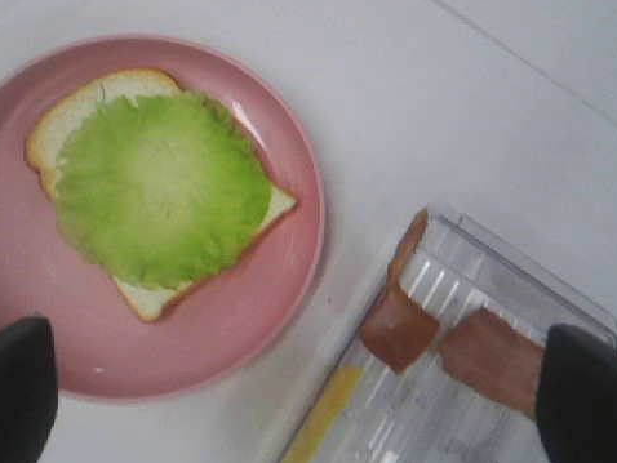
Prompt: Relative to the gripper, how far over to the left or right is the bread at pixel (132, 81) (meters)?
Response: Left 0.093 m.

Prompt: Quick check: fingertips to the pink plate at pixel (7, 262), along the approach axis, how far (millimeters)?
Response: 218 mm.

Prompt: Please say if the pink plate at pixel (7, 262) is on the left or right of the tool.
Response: Left.

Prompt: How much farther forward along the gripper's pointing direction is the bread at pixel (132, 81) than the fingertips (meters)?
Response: 0.273 m.

